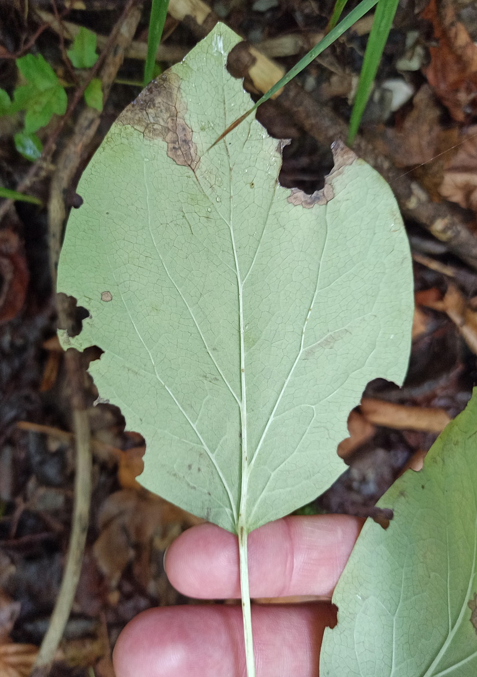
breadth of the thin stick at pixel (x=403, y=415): 0.3 inches
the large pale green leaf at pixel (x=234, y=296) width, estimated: 2.9 inches
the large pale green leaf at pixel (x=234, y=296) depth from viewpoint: 4.8 inches
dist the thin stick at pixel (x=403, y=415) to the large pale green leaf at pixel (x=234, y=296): 2.9 inches
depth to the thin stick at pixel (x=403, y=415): 6.6 inches
